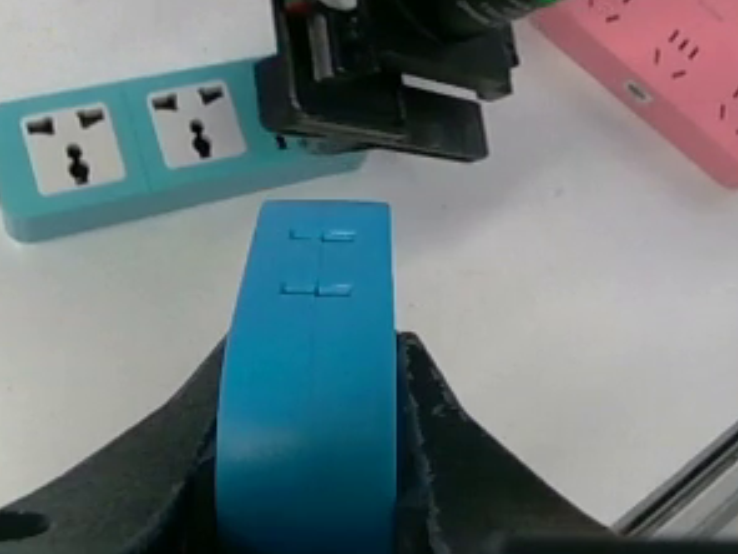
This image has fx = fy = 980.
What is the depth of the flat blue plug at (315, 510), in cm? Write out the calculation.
True size ~ 1.5 cm
Endpoints: (215, 510), (392, 510)
Size in pixels = 392 - 215 = 177 px
Depth = focal length * true size / size in pixels = 980 * 1.5 / 177 = 8.3 cm
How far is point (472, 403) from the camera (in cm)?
42.7
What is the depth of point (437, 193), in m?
0.452
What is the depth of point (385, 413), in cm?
9.6
